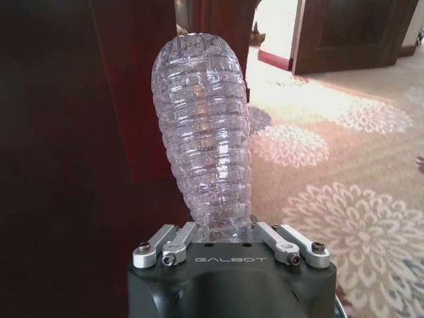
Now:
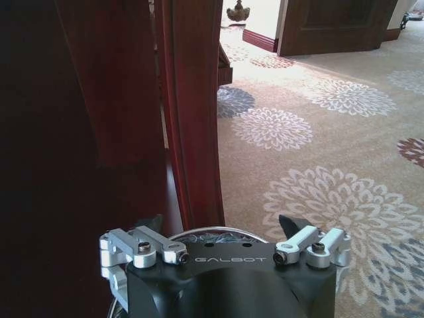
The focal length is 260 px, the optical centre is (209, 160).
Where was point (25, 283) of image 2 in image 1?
[66, 288]
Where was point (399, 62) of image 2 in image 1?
[415, 78]
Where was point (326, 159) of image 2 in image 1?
[343, 175]
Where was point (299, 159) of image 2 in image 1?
[317, 176]
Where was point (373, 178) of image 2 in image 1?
[391, 194]
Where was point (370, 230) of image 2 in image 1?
[390, 246]
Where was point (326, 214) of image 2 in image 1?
[345, 229]
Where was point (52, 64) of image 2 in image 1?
[92, 91]
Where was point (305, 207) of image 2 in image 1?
[323, 222]
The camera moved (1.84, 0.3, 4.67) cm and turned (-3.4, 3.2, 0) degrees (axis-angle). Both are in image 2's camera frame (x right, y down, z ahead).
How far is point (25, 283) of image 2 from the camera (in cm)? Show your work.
Same point in image 1: (66, 288)
Lens distortion: small
Corrected for the turn = (66, 288) rotated by (3.4, -3.2, 0) degrees = (51, 273)
Disparity in x = 51 - 25 = 26 px
Pixels from centre = 51 - 209 = -158 px
Depth = (focal length * move right - pixels from centre * move ahead) / disparity = (260 * 1.84 - (-158) * 4.67) / 26 = (478.4 - (-737.86)) / 26 = 1216.26 / 26 = 46.8 cm
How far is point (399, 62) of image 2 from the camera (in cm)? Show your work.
Same point in image 1: (415, 78)
Lens distortion: small
Corrected for the turn = (415, 78) rotated by (3.4, -3.2, 0) degrees = (396, 65)
Disparity in x = 396 - 399 = -3 px, too small to triangulate
Depth by eye: about 170.8 cm
